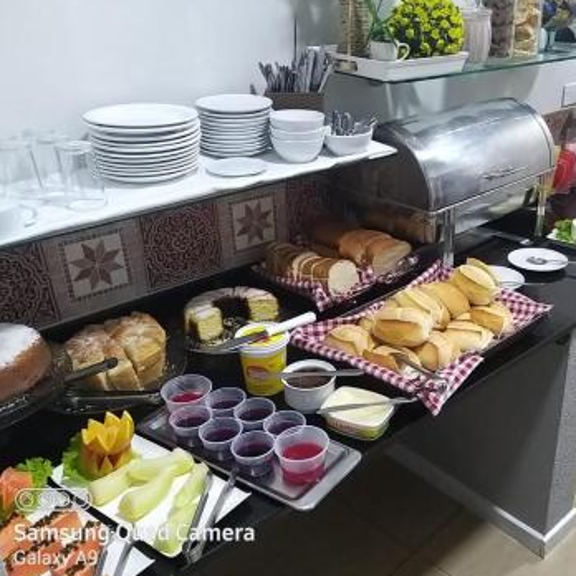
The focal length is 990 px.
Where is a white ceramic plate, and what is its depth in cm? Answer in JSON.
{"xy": [168, 502], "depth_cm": 140.7}
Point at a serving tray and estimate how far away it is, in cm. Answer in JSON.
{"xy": [275, 477], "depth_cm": 145.3}
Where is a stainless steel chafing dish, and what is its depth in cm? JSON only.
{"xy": [452, 171], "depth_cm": 195.2}
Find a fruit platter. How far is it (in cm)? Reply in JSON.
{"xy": [139, 482], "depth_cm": 143.8}
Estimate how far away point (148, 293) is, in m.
1.872
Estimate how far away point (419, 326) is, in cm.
169.8
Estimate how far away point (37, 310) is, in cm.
170.9
